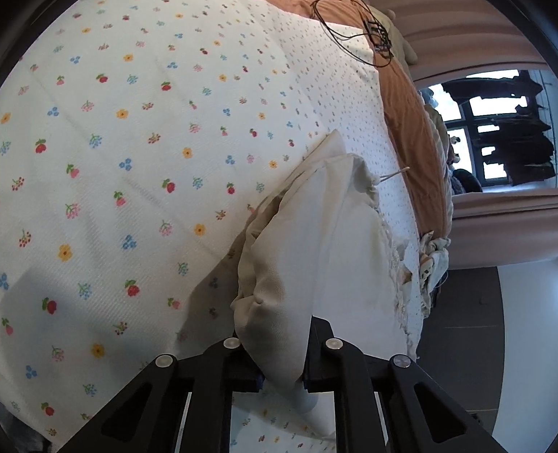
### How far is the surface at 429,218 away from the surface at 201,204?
The distance separating the surface at 429,218 and the surface at 201,204 is roughly 100.1 cm.

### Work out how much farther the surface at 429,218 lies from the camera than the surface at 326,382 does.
Subtracting the depth of the surface at 326,382 from that of the surface at 429,218 gives 76.3 cm.

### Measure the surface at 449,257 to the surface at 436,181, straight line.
The segment joining the surface at 449,257 and the surface at 436,181 has a length of 130.9 cm.

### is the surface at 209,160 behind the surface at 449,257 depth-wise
No.

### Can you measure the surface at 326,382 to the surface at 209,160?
The actual distance between the surface at 326,382 and the surface at 209,160 is close to 12.9 cm.

